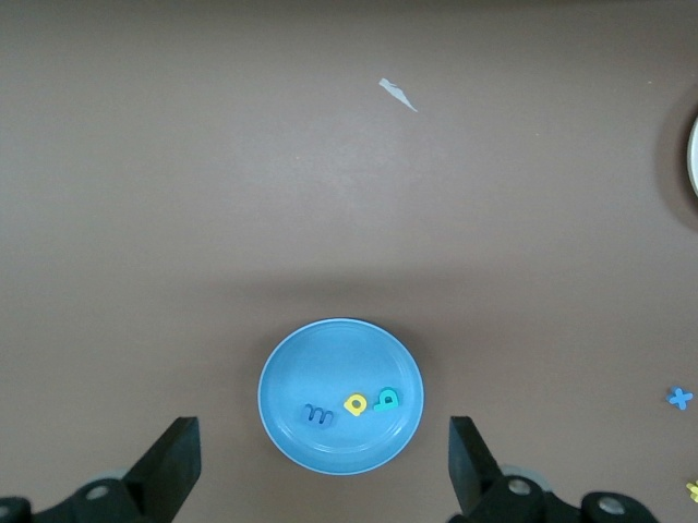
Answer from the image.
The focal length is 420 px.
Does the TCP fall short of the blue plate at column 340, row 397 after 0.57 m along its heading? Answer yes or no.
no
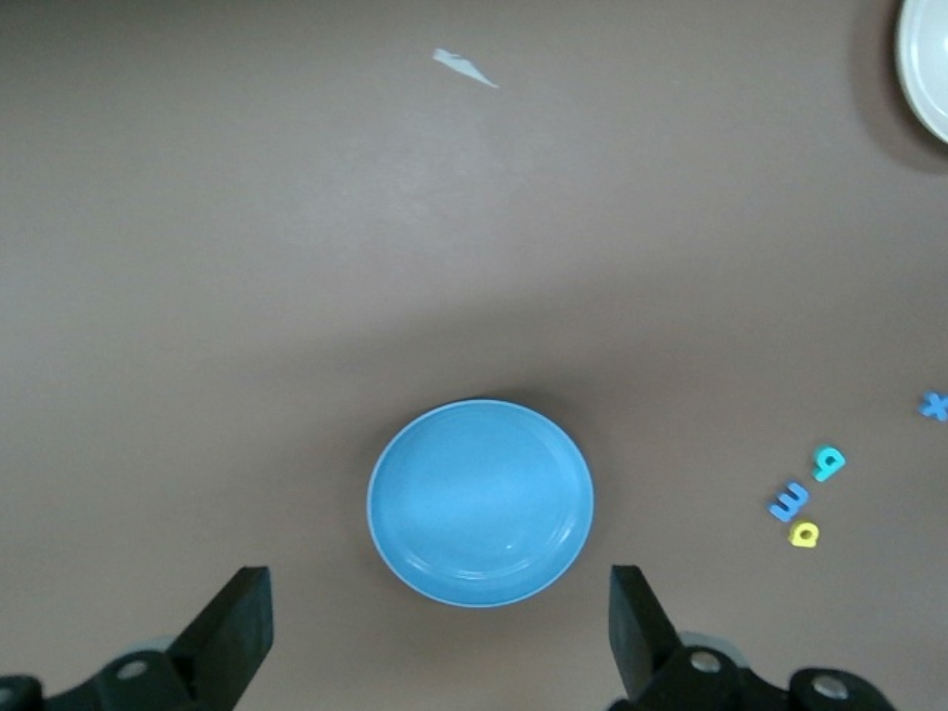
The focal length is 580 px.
Does the TCP fall short of the blue plate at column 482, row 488 after 0.1 m along its heading? Answer yes or no.
yes
